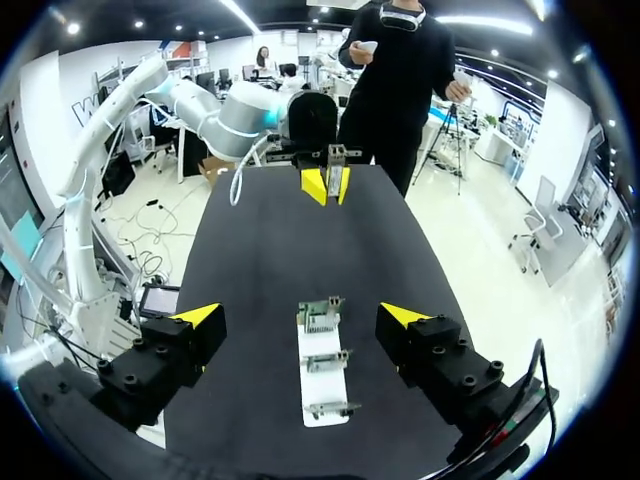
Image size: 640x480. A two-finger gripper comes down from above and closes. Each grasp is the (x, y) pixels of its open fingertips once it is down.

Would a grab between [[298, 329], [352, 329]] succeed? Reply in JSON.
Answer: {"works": false, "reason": "misses"}

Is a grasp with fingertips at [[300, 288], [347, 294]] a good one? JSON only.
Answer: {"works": false, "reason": "misses"}

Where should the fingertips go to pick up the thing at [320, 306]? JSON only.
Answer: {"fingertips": [[290, 305], [350, 312]]}

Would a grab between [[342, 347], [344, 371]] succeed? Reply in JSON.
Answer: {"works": true}

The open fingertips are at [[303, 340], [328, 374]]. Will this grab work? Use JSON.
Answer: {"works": false, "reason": "slips"}

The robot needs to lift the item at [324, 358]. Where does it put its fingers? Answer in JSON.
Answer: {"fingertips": [[328, 345], [328, 371]]}

